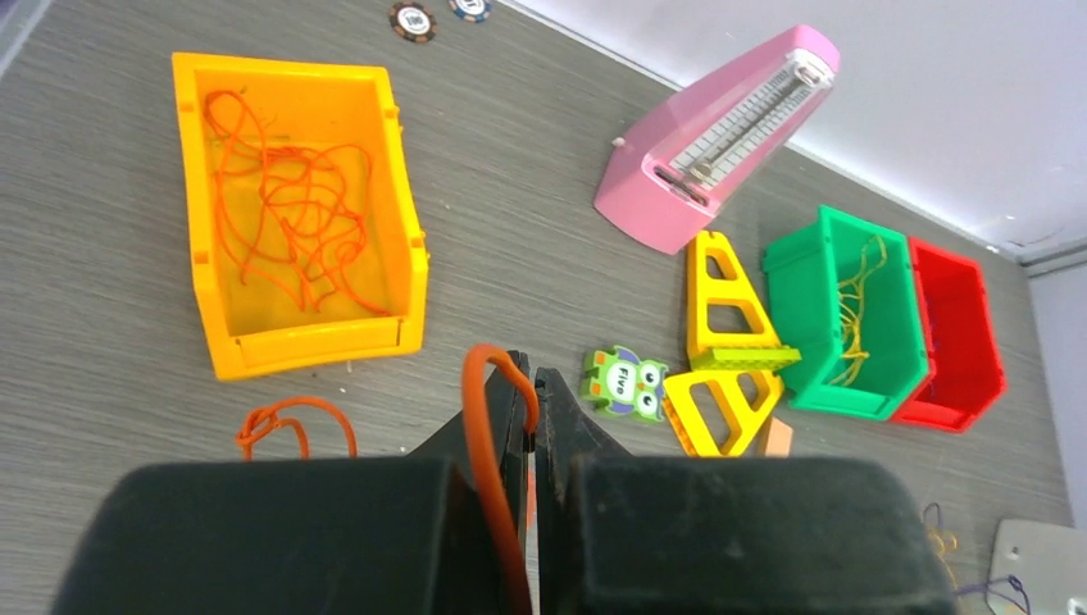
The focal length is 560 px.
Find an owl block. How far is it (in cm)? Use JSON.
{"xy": [624, 378], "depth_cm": 43.8}
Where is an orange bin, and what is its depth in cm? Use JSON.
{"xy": [307, 249], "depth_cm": 37.9}
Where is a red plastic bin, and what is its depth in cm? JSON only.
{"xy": [953, 397], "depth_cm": 58.0}
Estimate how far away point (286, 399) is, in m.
0.351
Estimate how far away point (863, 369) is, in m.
0.549
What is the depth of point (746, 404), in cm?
48.5
